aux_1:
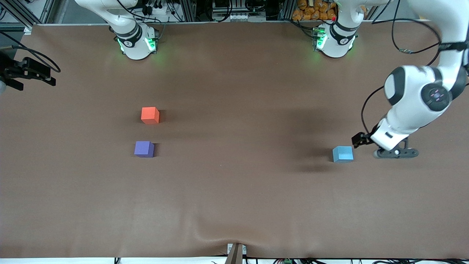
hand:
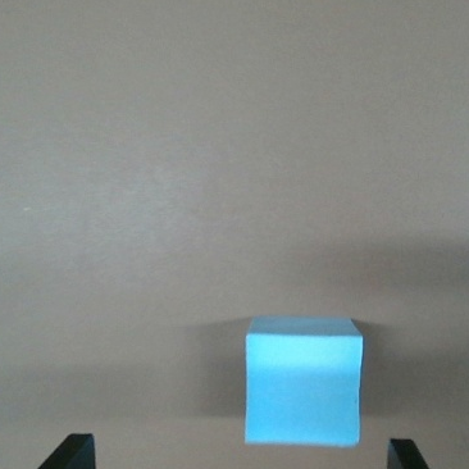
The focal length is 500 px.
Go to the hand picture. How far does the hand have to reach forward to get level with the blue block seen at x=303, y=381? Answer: 90 millimeters
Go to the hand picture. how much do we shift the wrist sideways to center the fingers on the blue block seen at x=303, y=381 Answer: 25 millimeters right
